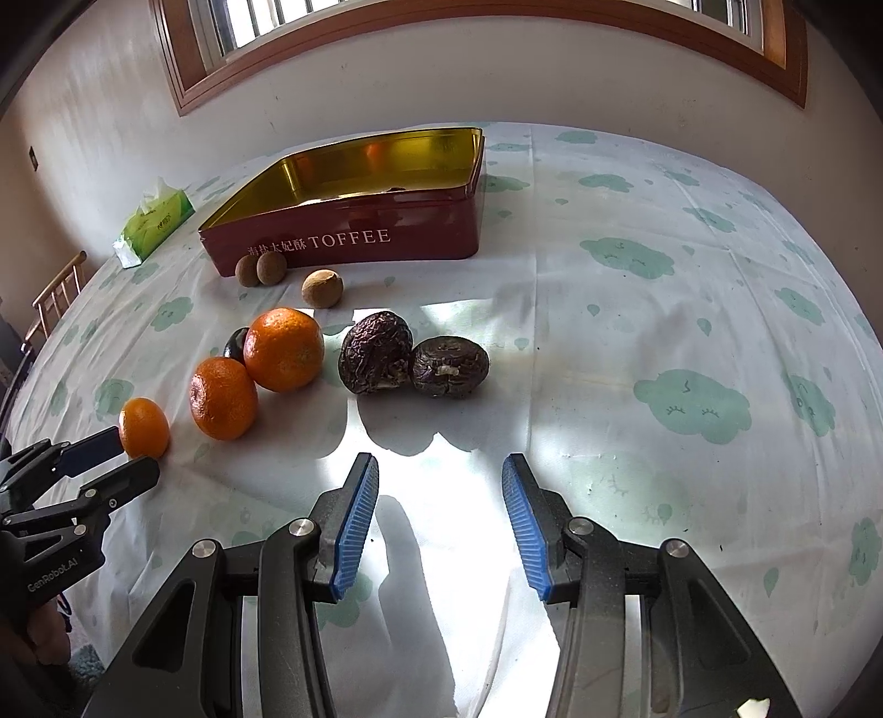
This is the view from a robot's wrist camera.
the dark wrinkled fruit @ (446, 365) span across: 0.03 m.
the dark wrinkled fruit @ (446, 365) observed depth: 0.14 m.
